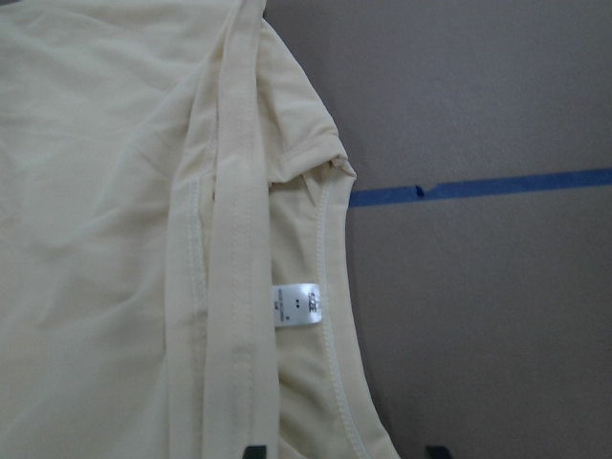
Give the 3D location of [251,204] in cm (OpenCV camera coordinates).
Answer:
(-2.9, -1.3, 23.3)

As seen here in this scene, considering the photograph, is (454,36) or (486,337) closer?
(486,337)

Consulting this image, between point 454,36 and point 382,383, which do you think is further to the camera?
point 454,36

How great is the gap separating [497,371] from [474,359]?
0.036ft

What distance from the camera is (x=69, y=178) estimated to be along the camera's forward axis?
261mm

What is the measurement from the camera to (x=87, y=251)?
23.1 cm

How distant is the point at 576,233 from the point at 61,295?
0.264m

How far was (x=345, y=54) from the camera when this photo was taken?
29.5 cm

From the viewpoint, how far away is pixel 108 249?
0.759ft

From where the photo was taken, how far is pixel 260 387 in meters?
0.192

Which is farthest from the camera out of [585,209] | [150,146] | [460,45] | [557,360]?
[460,45]

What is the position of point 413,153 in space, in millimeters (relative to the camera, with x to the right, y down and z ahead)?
(62, -43, 256)

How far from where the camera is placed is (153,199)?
0.802 ft

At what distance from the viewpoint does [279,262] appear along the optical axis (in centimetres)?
22.6

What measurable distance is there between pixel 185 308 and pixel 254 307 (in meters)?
0.035

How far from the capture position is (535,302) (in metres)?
0.213

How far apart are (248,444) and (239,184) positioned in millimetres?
129

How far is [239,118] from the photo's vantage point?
0.865 feet

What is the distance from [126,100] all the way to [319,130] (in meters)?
0.129

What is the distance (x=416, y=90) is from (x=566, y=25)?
0.109 m

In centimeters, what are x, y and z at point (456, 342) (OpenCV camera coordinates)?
(7.1, 5.4, 20.9)

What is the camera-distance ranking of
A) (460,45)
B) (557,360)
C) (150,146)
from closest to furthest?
(557,360) < (150,146) < (460,45)
